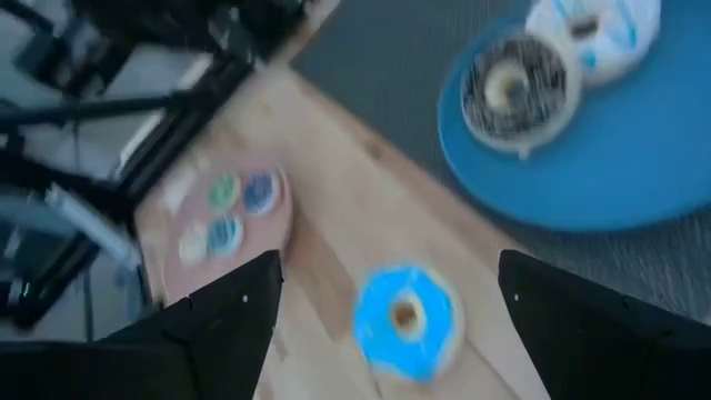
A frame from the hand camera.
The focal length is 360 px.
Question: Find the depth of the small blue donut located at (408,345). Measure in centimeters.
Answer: 24.1 cm

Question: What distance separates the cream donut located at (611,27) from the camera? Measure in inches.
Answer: 9.5 in

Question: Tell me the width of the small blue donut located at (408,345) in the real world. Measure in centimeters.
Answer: 7.8 cm

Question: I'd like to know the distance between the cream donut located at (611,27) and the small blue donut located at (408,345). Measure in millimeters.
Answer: 253 mm

